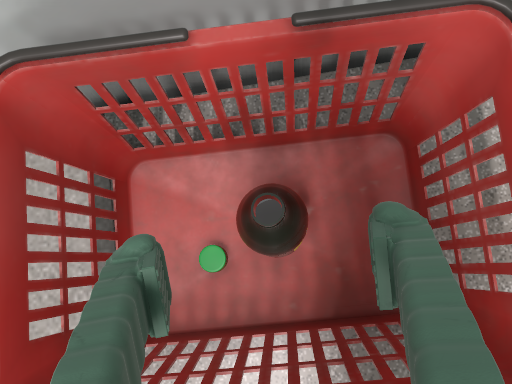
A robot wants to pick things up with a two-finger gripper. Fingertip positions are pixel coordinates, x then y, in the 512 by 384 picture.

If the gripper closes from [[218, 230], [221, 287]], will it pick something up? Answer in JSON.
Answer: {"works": true}

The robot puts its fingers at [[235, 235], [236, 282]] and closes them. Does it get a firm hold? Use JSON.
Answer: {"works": false, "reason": "slips"}

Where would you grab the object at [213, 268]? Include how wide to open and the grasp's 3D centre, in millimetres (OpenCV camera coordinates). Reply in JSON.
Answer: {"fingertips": [[198, 241], [228, 278]], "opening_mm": 57, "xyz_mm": [-51, 82, 558]}

